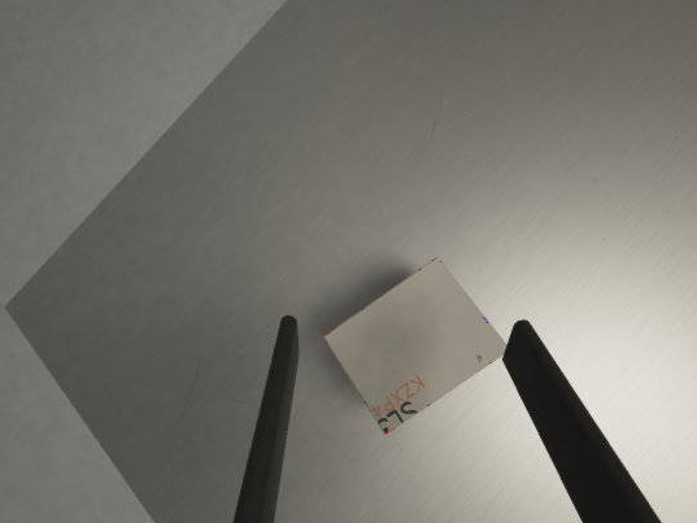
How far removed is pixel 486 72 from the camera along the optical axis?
319 millimetres

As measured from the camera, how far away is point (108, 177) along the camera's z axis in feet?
4.44

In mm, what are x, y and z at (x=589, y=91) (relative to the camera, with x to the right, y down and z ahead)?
(195, -138, 300)

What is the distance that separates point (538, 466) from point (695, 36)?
0.35m

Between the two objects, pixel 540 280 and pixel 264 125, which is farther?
pixel 264 125

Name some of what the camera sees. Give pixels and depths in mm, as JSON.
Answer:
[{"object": "box", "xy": [414, 344], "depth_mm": 213}]

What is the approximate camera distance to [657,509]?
23.7cm

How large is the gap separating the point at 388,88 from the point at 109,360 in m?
0.35

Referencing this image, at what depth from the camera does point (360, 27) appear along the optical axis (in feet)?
1.15

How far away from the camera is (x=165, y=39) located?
144.4cm

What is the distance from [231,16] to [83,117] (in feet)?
2.34

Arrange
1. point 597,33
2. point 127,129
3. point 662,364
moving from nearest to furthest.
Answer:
point 662,364 → point 597,33 → point 127,129

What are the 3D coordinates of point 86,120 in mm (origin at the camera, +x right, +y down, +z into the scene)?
(-1047, -564, 1430)

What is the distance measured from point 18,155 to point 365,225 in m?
1.82

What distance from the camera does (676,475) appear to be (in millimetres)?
239

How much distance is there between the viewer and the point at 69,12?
1.57 meters

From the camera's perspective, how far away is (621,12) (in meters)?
0.31

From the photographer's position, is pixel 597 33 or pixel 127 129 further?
pixel 127 129
